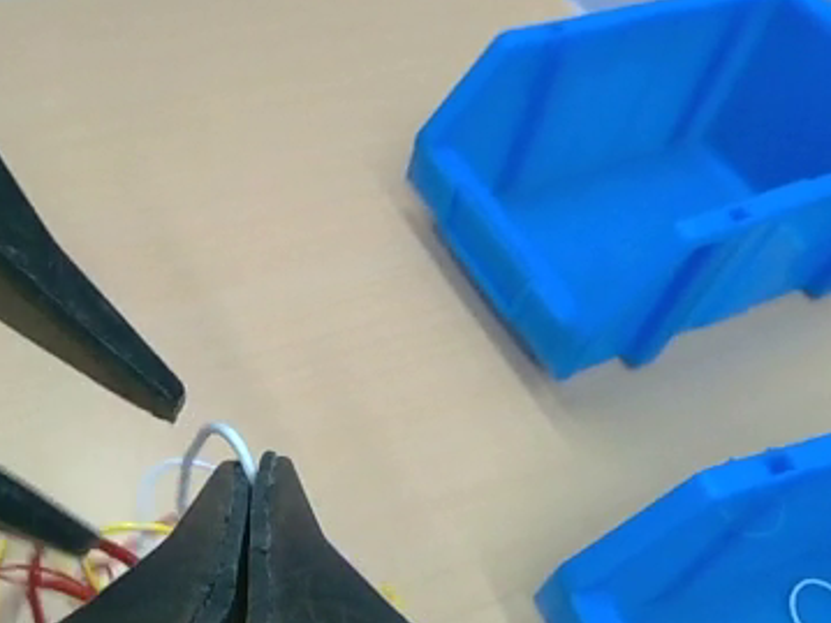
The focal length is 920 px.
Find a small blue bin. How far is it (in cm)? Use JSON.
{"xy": [642, 170], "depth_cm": 57.2}
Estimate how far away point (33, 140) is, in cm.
54.4
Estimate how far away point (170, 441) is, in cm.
42.8
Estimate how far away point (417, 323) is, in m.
0.484
